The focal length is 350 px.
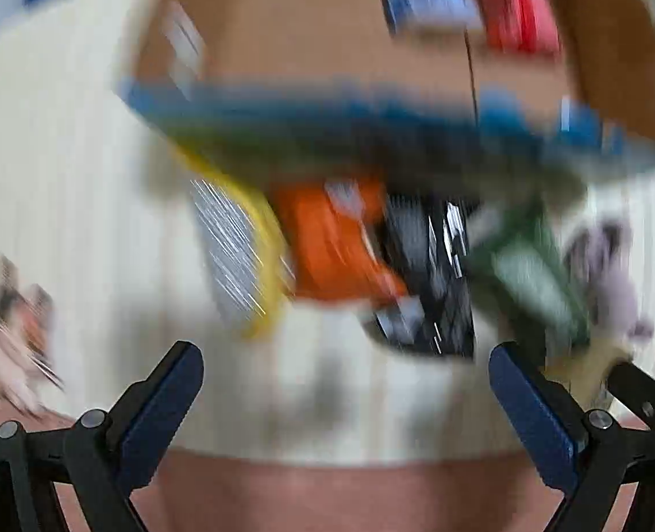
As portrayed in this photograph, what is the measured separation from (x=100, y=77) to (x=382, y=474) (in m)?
0.466

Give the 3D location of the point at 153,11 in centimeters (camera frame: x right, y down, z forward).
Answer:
(-10.1, -14.0, 14.2)

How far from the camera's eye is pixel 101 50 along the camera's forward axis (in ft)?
0.859

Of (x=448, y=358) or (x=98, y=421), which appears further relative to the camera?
(x=448, y=358)

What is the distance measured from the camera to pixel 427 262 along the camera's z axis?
0.252m

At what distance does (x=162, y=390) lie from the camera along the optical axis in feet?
0.246

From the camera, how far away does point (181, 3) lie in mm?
166

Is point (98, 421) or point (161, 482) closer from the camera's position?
point (98, 421)

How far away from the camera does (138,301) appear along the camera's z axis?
0.892 ft

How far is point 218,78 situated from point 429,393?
0.316 metres

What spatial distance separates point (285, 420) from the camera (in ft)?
0.903

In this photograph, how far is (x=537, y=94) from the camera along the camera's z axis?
0.258 metres

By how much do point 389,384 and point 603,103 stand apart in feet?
1.018

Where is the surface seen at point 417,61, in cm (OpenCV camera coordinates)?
(7.6, -17.3, 25.7)

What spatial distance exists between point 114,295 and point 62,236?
3.36 inches

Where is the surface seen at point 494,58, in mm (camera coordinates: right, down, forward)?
(152, -186, 255)

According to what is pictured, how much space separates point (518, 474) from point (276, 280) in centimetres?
31.4

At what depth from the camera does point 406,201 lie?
25.0 cm

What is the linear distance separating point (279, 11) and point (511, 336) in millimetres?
354

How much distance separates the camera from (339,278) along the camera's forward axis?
243 millimetres
